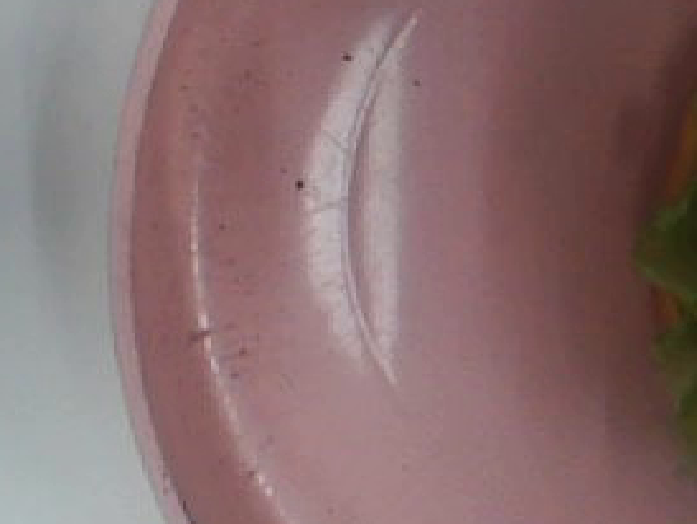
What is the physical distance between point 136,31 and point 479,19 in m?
0.058

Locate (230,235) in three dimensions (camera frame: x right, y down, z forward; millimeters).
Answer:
(-20, -4, 213)

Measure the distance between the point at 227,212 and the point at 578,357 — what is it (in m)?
0.069

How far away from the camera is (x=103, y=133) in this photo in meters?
0.204

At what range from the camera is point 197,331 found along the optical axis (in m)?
0.214

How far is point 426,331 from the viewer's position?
227mm

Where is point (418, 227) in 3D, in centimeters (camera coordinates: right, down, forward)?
(1.2, -0.6, 22.3)

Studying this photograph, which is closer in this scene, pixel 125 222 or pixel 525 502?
pixel 125 222

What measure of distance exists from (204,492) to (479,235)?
2.54 inches

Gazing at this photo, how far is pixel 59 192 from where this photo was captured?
20.5cm

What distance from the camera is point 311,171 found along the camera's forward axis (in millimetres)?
216

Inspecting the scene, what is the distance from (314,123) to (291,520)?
0.069 meters

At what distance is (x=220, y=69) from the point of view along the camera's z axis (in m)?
0.207

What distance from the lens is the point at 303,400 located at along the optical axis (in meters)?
0.223

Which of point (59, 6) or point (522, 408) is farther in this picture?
point (522, 408)

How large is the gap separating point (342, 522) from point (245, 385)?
0.102ft

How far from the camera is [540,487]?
0.238m

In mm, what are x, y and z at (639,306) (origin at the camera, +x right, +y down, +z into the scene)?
(51, 8, 234)

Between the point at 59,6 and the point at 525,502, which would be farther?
the point at 525,502

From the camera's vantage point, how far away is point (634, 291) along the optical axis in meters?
0.233

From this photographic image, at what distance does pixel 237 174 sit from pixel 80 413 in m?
0.048
